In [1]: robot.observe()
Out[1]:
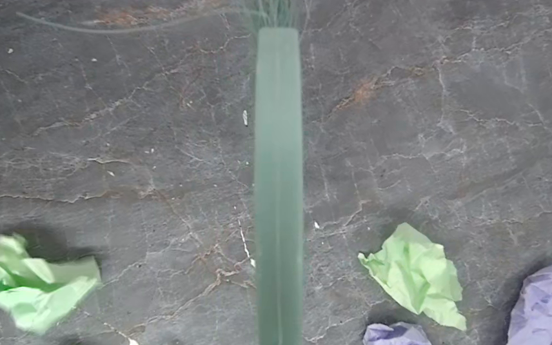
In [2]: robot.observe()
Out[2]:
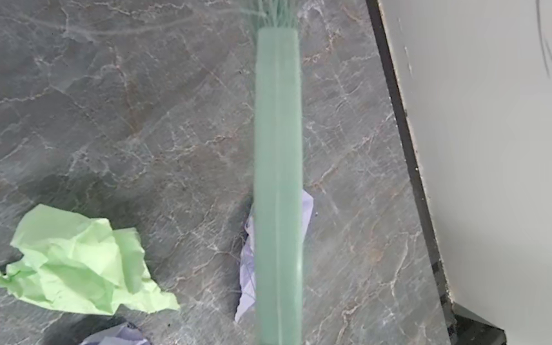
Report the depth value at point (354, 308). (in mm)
The camera sees point (354, 308) at a depth of 298 mm.
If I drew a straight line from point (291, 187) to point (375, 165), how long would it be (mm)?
A string stretched from point (291, 187) to point (375, 165) would measure 232 mm.
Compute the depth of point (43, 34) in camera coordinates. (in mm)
The image puts point (43, 34) at a depth of 203 mm.
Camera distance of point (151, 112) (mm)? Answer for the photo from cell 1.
The image puts point (151, 112) at a depth of 274 mm.
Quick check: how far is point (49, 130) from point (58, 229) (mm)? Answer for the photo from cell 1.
In the real scene, point (49, 130) and point (58, 229) are separated by 56 mm, point to point.
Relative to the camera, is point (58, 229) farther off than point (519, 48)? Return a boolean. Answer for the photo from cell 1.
False
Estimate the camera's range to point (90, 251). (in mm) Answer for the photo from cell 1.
The distance between the lens and point (90, 251) is 261 mm.
